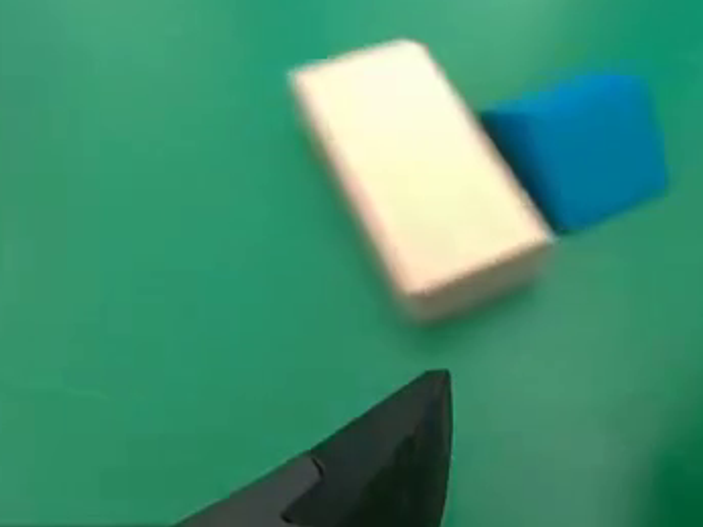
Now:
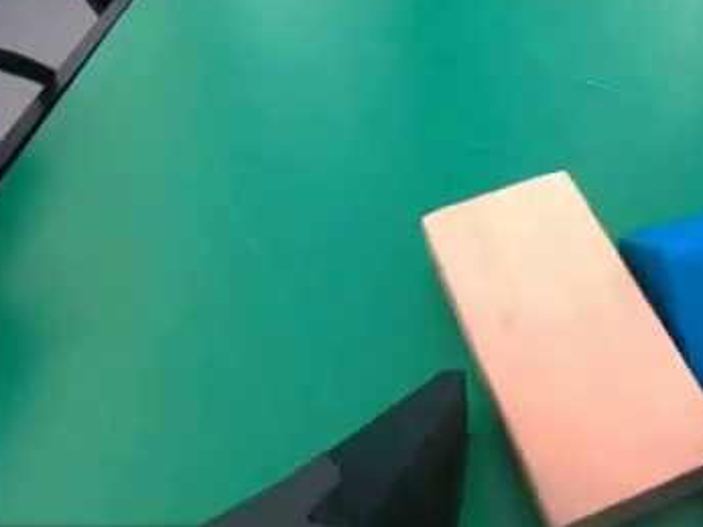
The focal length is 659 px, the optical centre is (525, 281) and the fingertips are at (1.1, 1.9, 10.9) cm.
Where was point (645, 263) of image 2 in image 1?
[499, 125]
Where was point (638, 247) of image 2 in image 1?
[495, 114]
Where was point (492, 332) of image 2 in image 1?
[362, 152]
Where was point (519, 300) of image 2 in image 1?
[383, 129]
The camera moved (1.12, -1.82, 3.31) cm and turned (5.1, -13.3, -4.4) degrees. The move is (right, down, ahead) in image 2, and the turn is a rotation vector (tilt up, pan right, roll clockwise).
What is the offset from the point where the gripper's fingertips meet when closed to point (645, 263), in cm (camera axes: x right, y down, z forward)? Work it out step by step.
Match in image 1: (499, 125)
Lens distortion: small
With the camera's turn undone = (499, 125) rotated by (-5.1, 13.3, 4.4) degrees = (663, 188)
Parallax in y = 188 - 263 = -75 px
Pixels from centre = 188 - 281 = -93 px
Depth = (focal length × move down - pixels from centre × move ahead) / parallax = (659 × (-1.82) - (-93) × 3.31) / (-75) = (-1199.38 - (-307.83)) / (-75) = -891.55 / (-75) = 11.9 cm
Right of the camera = (x - centre x) × depth / focal length = (645 - 525) × 11.9 / 659 = 2.2 cm
Down from the camera = (y - centre y) × depth / focal length = (263 - 281) × 11.9 / 659 = -0.3 cm
Offset = (right, down, depth) - fingertips = (2.2, -0.3, 11.9) - (1.1, 1.9, 10.9) = (1.1, -2.2, 1.0) cm
Between the fingers? no
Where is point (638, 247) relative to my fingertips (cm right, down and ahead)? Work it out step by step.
Match in image 1: (495, 114)
Lens distortion: small
With the camera's turn undone = (495, 114) rotated by (-5.1, 13.3, 4.4) degrees = (659, 177)
Parallax in y = 177 - 247 = -70 px
Pixels from centre = 177 - 281 = -104 px
Depth = (focal length × move down - pixels from centre × move ahead) / parallax = (659 × (-1.82) - (-104) × 3.31) / (-70) = (-1199.38 - (-344.24)) / (-70) = -855.14 / (-70) = 12.2 cm
Right of the camera = (x - centre x) × depth / focal length = (638 - 525) × 12.2 / 659 = 2.1 cm
Down from the camera = (y - centre y) × depth / focal length = (247 - 281) × 12.2 / 659 = -0.6 cm
Offset = (right, down, depth) - fingertips = (2.1, -0.6, 12.2) - (1.1, 1.9, 10.9) = (1.0, -2.5, 1.3) cm
Between the fingers? no
